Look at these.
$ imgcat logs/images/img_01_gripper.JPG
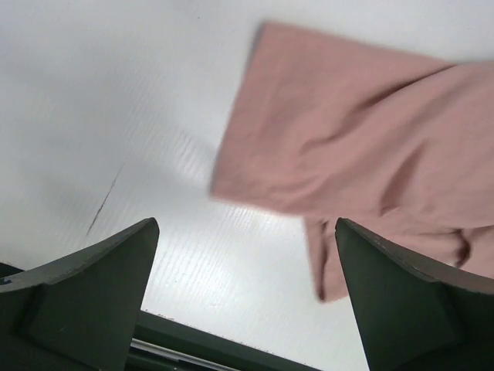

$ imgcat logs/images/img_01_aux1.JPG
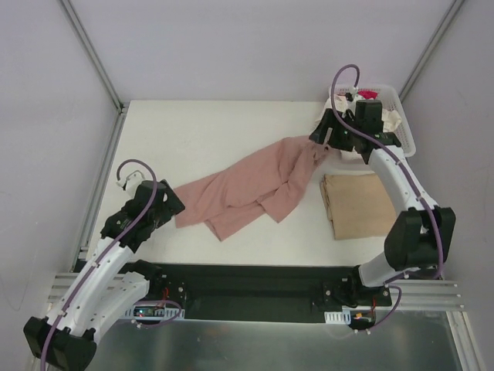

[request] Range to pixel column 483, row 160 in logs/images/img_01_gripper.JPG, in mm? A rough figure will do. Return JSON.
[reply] {"result_mm": 320}
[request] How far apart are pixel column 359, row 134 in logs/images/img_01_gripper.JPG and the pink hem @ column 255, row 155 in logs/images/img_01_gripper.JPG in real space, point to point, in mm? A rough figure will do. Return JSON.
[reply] {"result_mm": 103}
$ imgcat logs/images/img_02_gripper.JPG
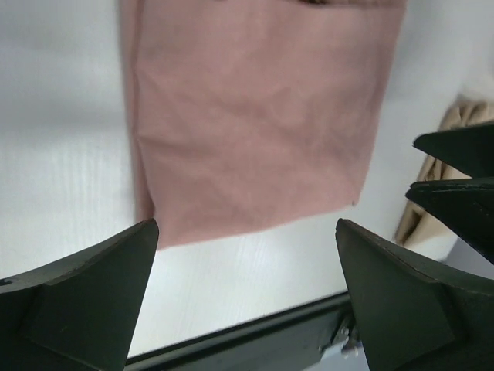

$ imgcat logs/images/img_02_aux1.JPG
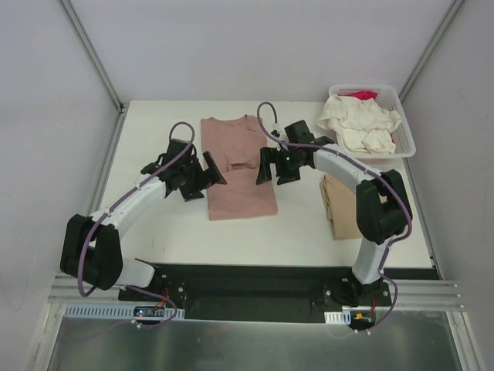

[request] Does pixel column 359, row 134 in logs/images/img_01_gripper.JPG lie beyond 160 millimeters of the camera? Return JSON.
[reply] {"result": true}
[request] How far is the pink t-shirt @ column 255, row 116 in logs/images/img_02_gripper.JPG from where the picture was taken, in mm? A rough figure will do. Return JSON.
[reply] {"result_mm": 238}
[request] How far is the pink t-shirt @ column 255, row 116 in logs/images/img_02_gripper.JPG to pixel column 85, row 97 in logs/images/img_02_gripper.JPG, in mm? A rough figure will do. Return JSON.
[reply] {"result_mm": 120}
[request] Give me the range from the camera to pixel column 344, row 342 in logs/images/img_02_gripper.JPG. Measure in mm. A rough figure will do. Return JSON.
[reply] {"result_mm": 559}
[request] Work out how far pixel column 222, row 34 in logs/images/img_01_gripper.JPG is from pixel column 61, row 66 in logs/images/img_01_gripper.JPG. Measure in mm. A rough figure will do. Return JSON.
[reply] {"result_mm": 119}
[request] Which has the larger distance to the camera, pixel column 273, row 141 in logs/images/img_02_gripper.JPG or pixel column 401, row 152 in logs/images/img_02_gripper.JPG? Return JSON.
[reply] {"result": "pixel column 401, row 152 in logs/images/img_02_gripper.JPG"}
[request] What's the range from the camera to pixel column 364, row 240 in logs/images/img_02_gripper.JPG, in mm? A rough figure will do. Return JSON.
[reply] {"result_mm": 111}
